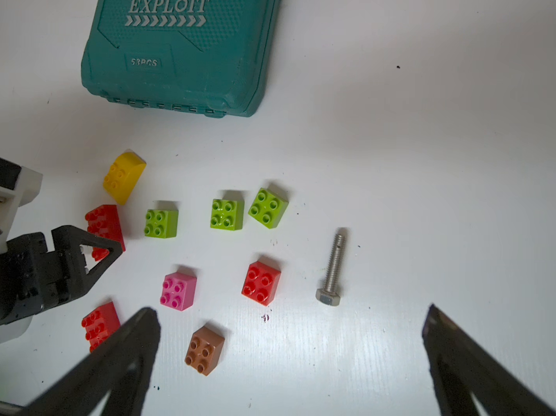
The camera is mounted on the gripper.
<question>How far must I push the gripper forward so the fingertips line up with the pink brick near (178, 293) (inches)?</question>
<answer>6.0 inches in the pointing direction.</answer>
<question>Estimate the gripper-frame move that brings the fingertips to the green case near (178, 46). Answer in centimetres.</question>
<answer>Using the gripper's own axes, the move from the fingertips to the green case near (178, 46) is 13.2 centimetres to the left, 8.0 centimetres up and 27.1 centimetres forward.</answer>
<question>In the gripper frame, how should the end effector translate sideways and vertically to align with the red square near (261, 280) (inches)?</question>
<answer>Shift 1.2 inches to the left and 4.9 inches down.</answer>
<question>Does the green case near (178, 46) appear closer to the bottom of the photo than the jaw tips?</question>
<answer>No.</answer>
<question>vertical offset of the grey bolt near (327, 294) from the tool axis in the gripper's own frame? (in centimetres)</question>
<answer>The up/down offset of the grey bolt near (327, 294) from the tool axis, in the gripper's frame, is 12.6 centimetres down.</answer>
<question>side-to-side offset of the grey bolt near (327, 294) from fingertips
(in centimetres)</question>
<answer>Close to 3.5 centimetres to the right.</answer>
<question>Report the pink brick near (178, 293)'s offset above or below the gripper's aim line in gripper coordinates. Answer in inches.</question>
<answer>For the arm to point straight at the pink brick near (178, 293), its up/down shift in the end effector's frame is 6.3 inches down.</answer>
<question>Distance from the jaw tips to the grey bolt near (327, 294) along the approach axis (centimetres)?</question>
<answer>Approx. 12.3 centimetres.</answer>
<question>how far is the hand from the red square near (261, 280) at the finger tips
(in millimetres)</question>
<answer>Close to 189 millimetres.</answer>
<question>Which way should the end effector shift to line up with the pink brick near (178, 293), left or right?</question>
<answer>Looks like left.</answer>
